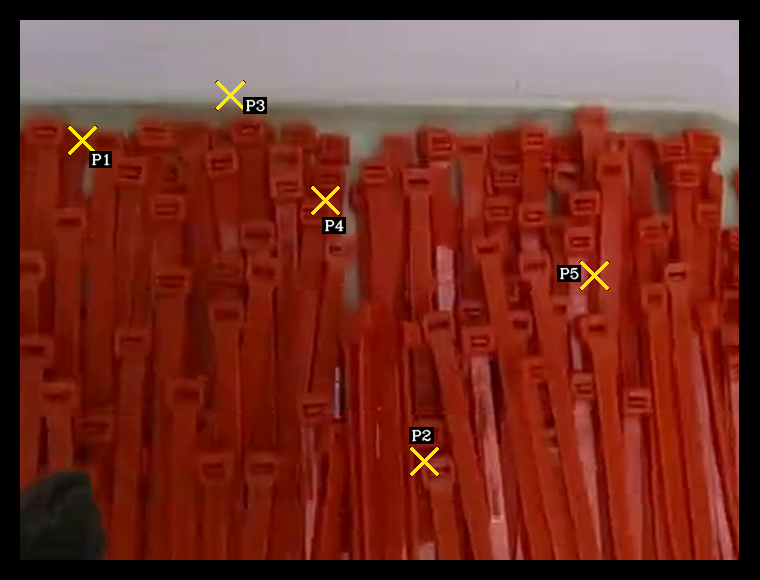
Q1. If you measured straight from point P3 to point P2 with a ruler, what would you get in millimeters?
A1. 118 mm.

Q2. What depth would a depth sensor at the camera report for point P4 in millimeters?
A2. 211 mm.

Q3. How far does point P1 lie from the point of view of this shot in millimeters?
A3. 207 mm.

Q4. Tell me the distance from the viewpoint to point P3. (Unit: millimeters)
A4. 215 mm.

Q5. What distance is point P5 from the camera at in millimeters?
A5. 214 mm.

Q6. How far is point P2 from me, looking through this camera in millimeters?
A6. 203 mm.

